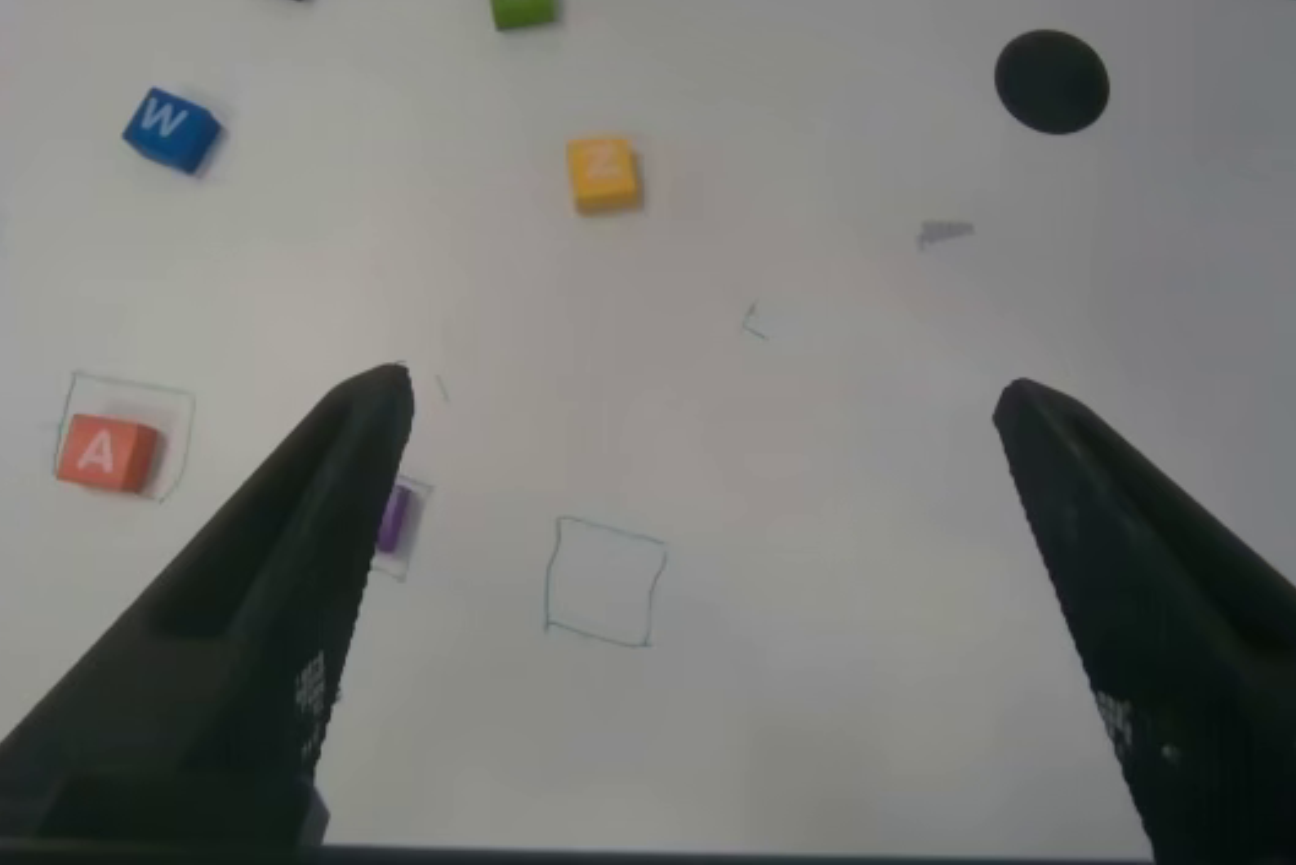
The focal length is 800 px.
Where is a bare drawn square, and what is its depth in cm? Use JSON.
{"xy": [606, 562], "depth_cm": 35.3}
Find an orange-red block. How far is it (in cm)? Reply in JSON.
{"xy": [111, 447], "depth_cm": 34.1}
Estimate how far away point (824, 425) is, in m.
0.367
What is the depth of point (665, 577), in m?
0.353
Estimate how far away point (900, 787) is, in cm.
34.0
